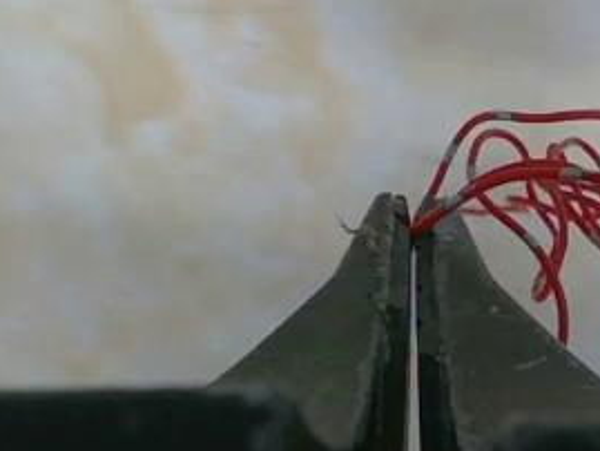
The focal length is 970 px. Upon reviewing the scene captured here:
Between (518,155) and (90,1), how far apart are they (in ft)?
0.376

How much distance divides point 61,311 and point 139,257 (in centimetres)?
3.4

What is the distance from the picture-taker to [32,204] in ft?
0.914

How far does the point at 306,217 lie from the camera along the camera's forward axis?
0.813 ft

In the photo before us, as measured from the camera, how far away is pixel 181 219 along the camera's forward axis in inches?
10.32

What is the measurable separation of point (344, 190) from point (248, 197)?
26 millimetres

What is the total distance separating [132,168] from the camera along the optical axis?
262 mm

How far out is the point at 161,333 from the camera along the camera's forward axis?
0.279 m

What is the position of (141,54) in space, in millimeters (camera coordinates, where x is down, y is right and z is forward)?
(-44, -40, 248)

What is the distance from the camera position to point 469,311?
0.100 metres

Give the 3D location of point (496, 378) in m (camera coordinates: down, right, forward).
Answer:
(0.013, 0.017, 0.082)

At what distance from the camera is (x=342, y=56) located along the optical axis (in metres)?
0.228

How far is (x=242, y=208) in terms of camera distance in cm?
25.4

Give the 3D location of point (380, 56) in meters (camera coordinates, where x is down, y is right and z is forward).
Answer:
(-0.040, 0.019, 0.224)

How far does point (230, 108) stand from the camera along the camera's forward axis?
24.4cm

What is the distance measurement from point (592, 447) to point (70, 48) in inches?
9.39

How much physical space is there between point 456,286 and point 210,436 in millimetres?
76
